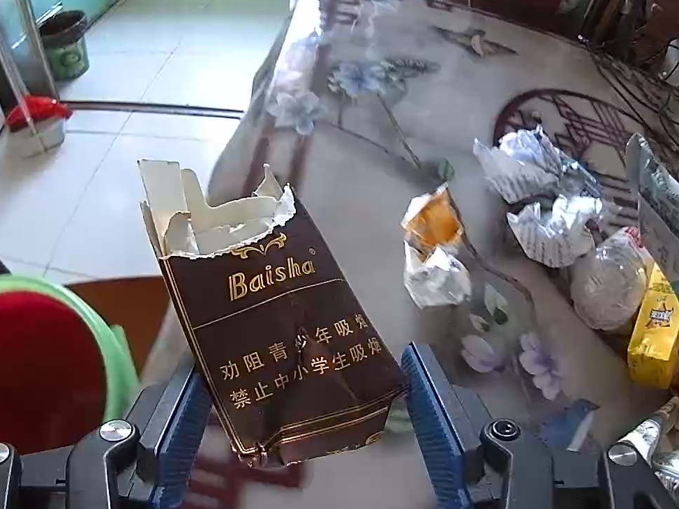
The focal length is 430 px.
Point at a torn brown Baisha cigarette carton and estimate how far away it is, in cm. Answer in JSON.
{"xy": [300, 374], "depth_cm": 10.2}
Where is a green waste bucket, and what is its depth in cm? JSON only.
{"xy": [63, 31], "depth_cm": 146.4}
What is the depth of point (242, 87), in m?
1.644
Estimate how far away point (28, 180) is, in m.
1.296
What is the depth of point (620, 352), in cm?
26.8
